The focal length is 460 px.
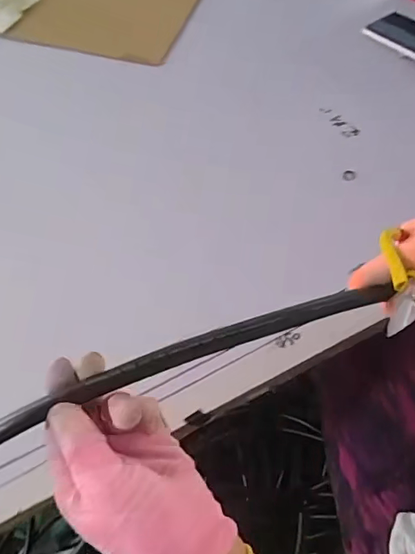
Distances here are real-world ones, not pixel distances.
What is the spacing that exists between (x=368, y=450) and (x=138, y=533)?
302mm

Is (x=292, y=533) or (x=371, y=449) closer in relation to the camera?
(x=371, y=449)

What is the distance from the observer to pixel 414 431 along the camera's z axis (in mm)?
471

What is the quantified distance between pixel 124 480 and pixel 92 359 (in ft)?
0.244

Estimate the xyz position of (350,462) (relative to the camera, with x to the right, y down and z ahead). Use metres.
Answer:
(0.146, 0.188, 0.478)

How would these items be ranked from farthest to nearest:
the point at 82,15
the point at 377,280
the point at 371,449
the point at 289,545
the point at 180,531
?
the point at 82,15 → the point at 289,545 → the point at 371,449 → the point at 377,280 → the point at 180,531

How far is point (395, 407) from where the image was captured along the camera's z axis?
19.13 inches

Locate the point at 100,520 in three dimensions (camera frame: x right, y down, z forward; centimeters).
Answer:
(-5.7, 13.1, 25.9)

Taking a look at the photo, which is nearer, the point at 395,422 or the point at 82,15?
the point at 395,422

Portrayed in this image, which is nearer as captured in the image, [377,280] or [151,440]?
[151,440]

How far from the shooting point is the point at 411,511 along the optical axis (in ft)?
1.401

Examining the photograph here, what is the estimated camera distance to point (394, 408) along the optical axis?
48.6 cm

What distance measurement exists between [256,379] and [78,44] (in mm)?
614

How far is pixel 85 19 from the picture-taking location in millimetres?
700

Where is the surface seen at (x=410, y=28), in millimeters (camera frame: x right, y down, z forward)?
(305, -372, 666)

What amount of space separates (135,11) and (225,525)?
0.730 meters

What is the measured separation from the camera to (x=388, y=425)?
48.1 cm

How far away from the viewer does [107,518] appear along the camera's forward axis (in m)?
0.258

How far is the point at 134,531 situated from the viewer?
0.255 m

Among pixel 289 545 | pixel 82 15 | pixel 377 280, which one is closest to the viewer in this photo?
pixel 377 280

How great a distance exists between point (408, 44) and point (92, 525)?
0.701 metres

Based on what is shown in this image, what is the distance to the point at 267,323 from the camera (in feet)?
1.010

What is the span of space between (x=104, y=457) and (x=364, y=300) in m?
0.208
